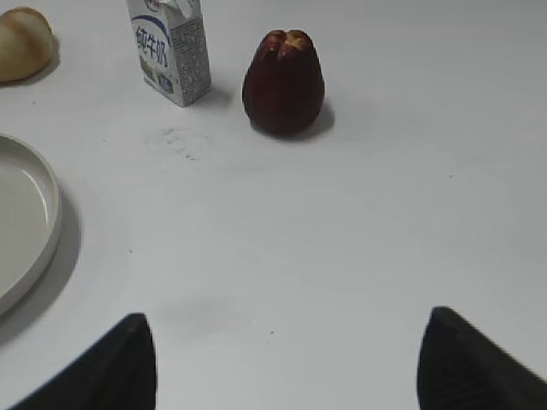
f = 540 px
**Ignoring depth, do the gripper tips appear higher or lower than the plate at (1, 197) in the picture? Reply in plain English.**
In the picture, the gripper tips appear lower than the plate at (1, 197).

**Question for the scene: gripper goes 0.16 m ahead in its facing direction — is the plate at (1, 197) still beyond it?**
Yes.

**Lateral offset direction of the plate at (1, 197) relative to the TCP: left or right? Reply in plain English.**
Should be left.

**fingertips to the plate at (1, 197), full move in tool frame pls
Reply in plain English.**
Move the gripper 0.229 m left, 0.076 m down and 0.325 m forward.

